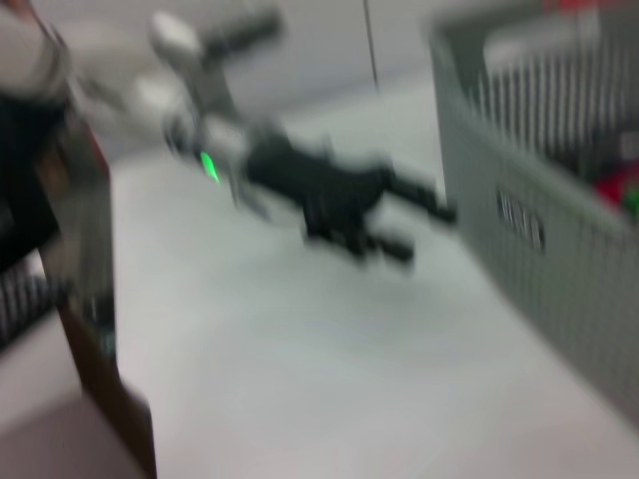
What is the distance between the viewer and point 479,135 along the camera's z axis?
425 mm

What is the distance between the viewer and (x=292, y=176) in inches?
17.11

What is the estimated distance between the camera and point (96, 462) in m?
0.839

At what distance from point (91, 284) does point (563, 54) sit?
1.707 metres

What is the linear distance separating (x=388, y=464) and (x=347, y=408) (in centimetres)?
5.4

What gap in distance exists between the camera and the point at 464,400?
426 millimetres

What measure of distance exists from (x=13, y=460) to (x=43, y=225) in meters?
0.346

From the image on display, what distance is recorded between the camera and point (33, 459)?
792mm

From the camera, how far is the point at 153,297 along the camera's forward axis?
23.12 inches

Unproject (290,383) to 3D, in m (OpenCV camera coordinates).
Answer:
(-0.028, 0.110, 0.468)

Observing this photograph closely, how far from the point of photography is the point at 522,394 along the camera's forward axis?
421 mm

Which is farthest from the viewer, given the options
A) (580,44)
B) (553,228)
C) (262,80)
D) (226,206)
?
(262,80)

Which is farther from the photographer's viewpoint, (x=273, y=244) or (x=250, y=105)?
(x=250, y=105)

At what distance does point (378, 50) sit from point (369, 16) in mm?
50

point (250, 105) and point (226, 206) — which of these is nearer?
point (226, 206)

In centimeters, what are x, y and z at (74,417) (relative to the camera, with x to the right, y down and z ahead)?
(-32.7, 22.9, 79.5)

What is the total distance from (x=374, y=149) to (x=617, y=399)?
16.72 inches

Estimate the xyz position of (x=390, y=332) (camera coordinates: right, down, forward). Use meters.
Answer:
(0.053, 0.074, 0.490)

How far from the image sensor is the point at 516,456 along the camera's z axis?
38.7cm

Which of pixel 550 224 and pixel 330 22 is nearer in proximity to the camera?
pixel 550 224

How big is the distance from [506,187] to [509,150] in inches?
1.63

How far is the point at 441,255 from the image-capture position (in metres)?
0.552

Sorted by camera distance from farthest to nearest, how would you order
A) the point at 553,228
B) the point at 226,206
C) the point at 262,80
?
the point at 262,80, the point at 226,206, the point at 553,228
